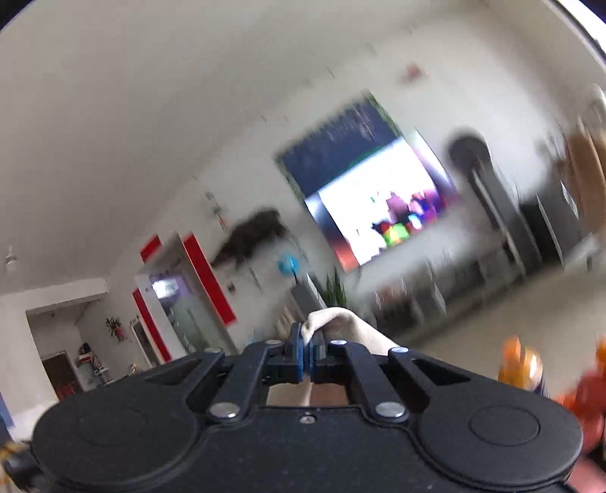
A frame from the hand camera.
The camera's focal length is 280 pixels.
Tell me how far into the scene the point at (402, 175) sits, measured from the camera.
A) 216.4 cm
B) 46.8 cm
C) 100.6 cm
A)
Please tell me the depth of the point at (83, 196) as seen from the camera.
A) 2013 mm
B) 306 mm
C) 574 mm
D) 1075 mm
A)
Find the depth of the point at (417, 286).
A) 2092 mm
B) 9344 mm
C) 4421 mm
A)
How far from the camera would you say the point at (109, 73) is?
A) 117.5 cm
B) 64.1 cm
A)
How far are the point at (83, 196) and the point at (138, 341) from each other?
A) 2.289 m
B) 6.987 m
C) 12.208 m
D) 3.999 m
A)
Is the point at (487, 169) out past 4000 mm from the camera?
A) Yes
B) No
B)
